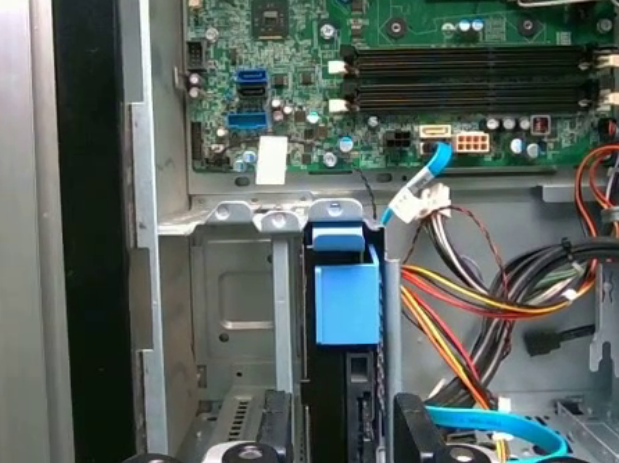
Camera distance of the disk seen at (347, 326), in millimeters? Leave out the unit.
181
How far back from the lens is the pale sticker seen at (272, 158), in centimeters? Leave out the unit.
25.6
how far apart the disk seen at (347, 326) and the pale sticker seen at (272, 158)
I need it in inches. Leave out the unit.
4.1
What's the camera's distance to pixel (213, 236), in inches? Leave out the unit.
13.2
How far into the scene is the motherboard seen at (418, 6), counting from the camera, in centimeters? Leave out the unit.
30.8
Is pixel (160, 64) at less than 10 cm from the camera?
Nope
